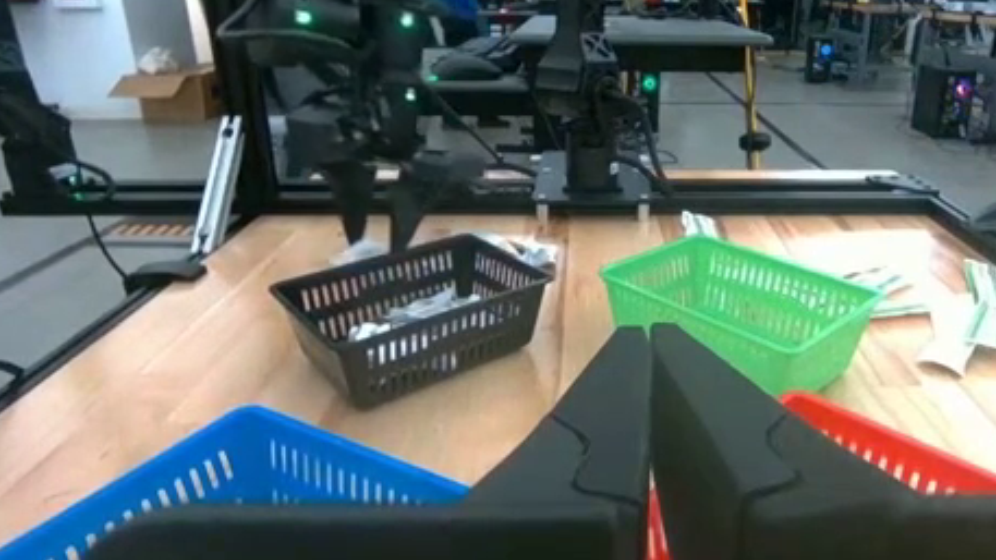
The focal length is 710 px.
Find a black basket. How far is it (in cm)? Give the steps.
Position in the image: (380, 367)
Opposite edges: (304, 350), (543, 287)
Size in the image = sqrt((543 - 304)^2 + (350 - 287)^2) = 247 px
Physical size ≈ 15.4 cm
Depth = focal length * physical size / size in the image = 710 * 15.4 / 247 = 44.3 cm
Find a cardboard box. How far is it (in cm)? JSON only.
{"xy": [181, 99], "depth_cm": 402.5}
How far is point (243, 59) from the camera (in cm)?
73.4
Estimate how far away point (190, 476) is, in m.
0.303
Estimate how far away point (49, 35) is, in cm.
383.5
